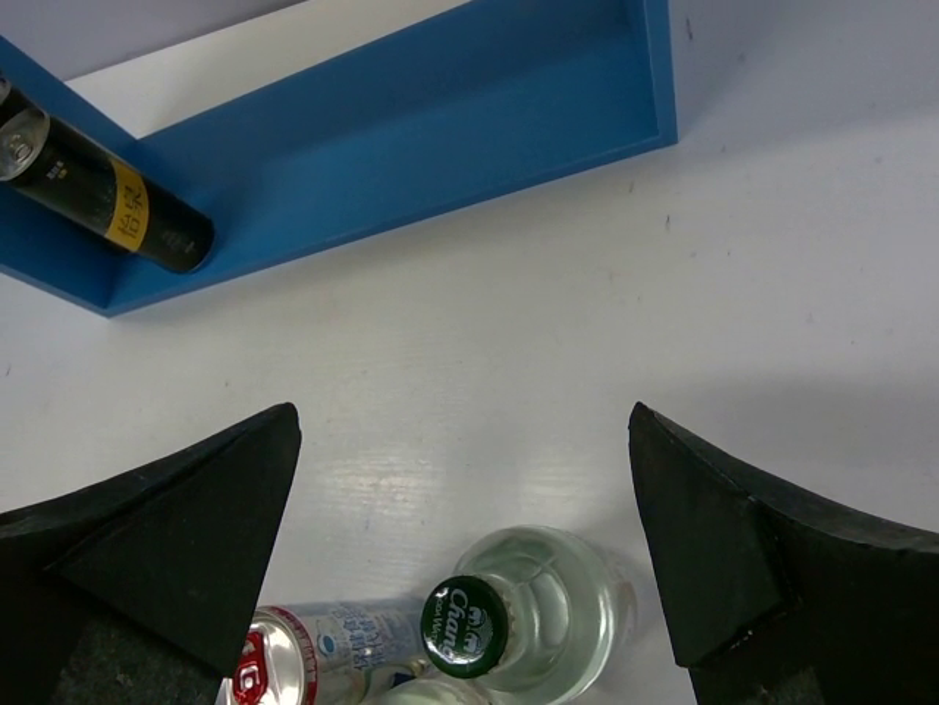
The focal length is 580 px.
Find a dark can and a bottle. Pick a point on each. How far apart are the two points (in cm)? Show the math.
Dark can: at (50, 162), depth ~ 36.6 cm
Bottle: at (530, 617), depth ~ 17.5 cm
Difference in the image plane ~ 35.4 cm
Depth difference = 36.6 - 17.5 = 19.1 cm
Distance = sqrt(difference in the image plane**2 + depth difference**2) = sqrt(35.4**2 + 19.1**2) = 40.2 cm
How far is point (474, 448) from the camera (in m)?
0.359
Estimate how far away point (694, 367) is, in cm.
32.9
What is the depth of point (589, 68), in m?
0.419
